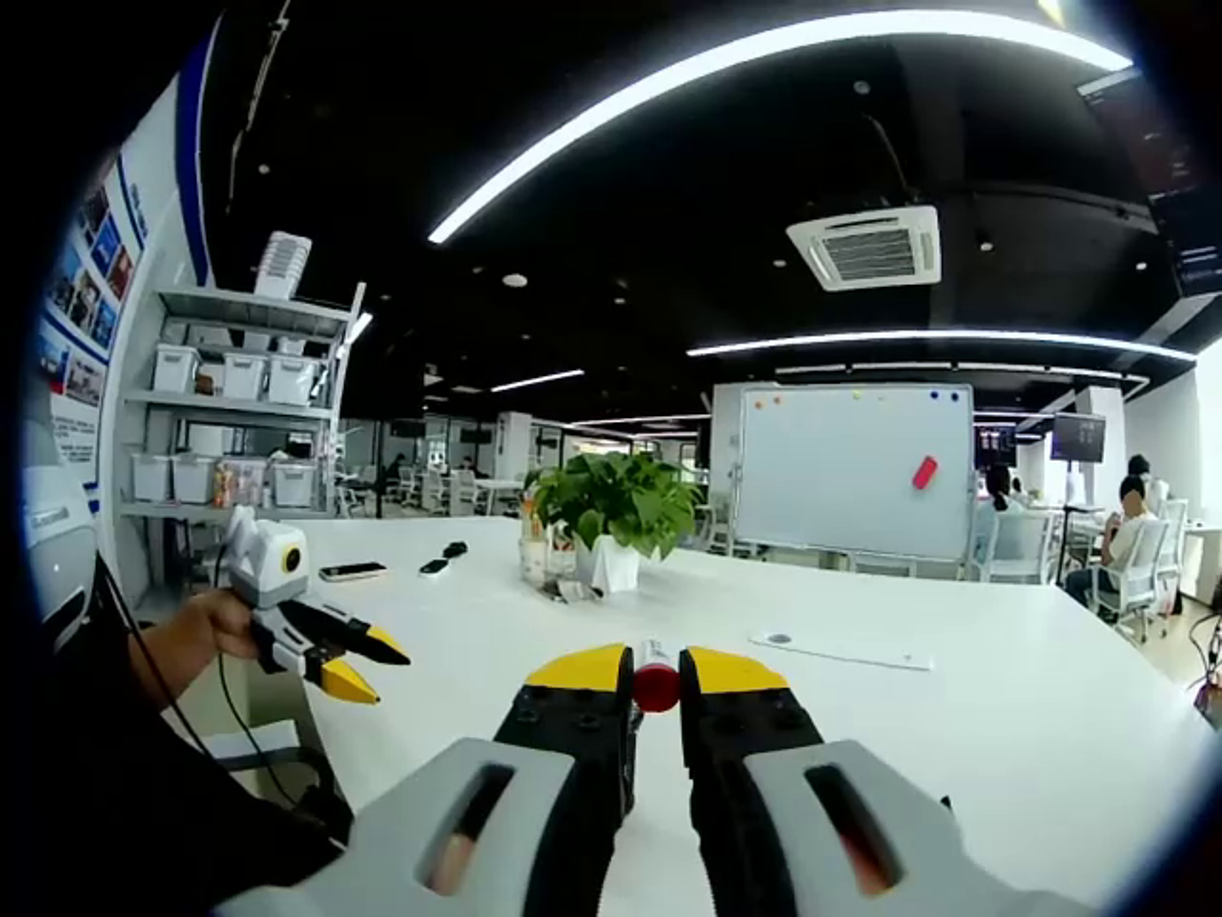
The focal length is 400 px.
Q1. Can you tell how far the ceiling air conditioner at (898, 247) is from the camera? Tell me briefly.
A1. 185.0cm.

